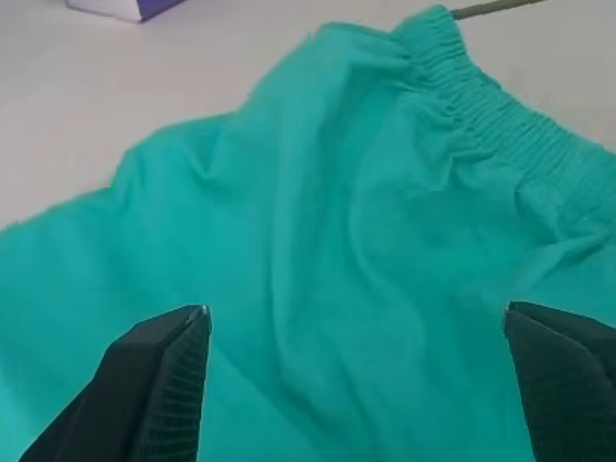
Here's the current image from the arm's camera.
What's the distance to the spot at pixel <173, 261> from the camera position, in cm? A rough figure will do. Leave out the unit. 25
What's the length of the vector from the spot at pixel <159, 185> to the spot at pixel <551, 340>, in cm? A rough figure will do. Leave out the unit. 22
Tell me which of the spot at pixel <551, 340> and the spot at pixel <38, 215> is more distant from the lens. spot at pixel <38, 215>
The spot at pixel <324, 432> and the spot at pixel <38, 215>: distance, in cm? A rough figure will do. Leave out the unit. 17
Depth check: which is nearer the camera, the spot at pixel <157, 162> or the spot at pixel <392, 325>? spot at pixel <392, 325>
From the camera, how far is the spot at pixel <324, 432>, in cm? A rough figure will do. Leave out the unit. 19
